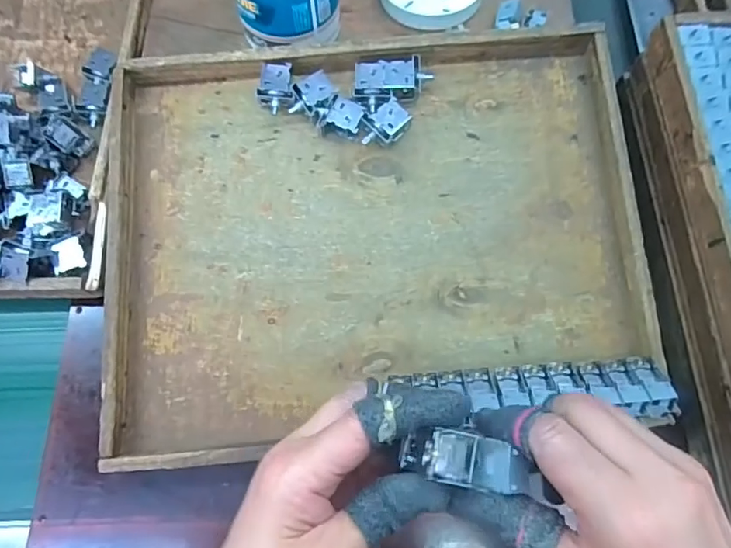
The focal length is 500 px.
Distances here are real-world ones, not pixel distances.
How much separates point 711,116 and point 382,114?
29.0 cm

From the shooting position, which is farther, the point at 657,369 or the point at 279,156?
the point at 279,156

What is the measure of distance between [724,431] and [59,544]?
57.1 centimetres

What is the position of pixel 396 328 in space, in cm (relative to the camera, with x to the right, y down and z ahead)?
(3.0, 5.2, 47.5)

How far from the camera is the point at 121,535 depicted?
43.4 centimetres

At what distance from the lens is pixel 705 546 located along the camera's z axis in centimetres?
18.8

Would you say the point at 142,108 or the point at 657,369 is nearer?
the point at 657,369

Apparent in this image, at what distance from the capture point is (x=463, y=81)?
0.517 m

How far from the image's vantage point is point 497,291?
0.479 m

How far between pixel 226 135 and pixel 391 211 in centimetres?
18.4

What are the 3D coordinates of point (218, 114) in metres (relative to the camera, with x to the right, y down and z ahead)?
(-0.151, -0.164, 0.509)

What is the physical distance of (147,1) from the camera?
0.571 m

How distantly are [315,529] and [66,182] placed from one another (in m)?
0.448

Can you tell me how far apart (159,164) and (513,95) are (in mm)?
368

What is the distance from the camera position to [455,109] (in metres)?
0.511

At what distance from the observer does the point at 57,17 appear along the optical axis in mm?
585

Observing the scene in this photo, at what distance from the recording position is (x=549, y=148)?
0.502 meters

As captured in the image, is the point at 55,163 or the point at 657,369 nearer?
the point at 657,369

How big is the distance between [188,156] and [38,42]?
0.851ft

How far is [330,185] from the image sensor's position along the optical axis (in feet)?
1.638

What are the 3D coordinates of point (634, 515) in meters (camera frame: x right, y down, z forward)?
(0.101, 0.090, 0.186)
